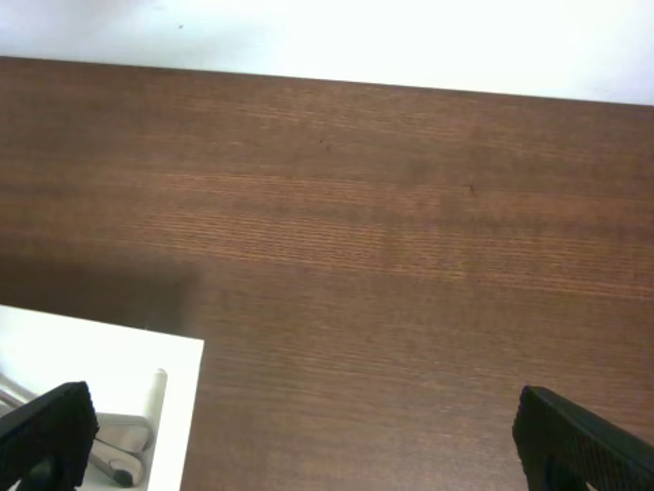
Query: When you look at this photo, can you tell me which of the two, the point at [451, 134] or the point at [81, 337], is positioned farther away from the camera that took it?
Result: point at [451, 134]
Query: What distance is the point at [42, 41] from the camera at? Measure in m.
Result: 0.332
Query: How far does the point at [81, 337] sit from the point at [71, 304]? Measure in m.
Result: 0.067
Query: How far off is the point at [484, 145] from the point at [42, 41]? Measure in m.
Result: 0.353
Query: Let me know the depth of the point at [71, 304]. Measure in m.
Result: 0.316
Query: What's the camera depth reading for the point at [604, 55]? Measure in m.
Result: 0.296
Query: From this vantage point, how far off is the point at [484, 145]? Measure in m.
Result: 0.341
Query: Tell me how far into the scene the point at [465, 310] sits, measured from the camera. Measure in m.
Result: 0.318
